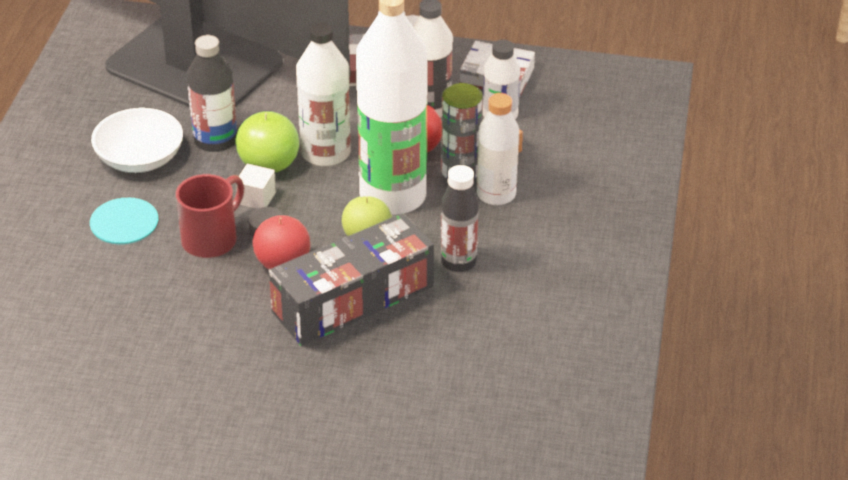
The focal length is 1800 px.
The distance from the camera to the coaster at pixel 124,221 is 2.4 m.
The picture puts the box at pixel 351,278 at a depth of 2.2 m.
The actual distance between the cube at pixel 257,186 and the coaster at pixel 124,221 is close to 0.2 m.
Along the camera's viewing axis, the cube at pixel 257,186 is 2.4 m out.
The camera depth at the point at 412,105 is 2.3 m.
